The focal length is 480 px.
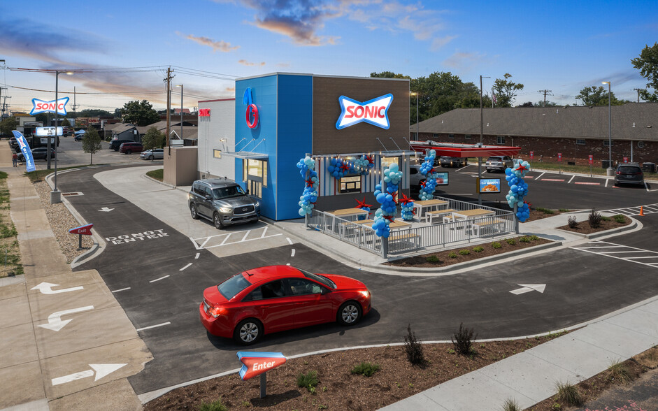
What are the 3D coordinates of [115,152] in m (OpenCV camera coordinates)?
(-35.19, -8.80, 79.31)

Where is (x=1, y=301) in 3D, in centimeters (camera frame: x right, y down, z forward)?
(-985, 289, 1452)

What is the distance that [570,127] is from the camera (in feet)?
192

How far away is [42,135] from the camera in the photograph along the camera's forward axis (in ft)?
196

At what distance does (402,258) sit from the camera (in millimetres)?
18344

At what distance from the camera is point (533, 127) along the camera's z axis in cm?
6194

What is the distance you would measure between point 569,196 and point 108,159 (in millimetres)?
57947

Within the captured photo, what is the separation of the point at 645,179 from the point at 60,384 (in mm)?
49044

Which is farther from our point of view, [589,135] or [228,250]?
[589,135]

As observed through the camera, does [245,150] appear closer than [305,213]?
No

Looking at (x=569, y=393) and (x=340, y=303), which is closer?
(x=569, y=393)

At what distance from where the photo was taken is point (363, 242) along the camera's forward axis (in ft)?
66.1

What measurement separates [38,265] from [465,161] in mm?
47792

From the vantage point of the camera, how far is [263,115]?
2606 centimetres

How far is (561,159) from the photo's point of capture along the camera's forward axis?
193 ft

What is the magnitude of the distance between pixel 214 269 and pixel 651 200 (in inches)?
1175

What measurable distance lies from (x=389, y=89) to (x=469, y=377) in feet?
67.0

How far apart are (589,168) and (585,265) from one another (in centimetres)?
3909

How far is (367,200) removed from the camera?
27.7 m

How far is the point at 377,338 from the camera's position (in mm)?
11617

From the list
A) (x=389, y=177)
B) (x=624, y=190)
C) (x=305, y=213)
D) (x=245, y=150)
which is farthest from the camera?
(x=624, y=190)

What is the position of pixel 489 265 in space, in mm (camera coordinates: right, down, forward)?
(5997, 2229, 17984)

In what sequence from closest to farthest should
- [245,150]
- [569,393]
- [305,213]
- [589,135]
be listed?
1. [569,393]
2. [305,213]
3. [245,150]
4. [589,135]
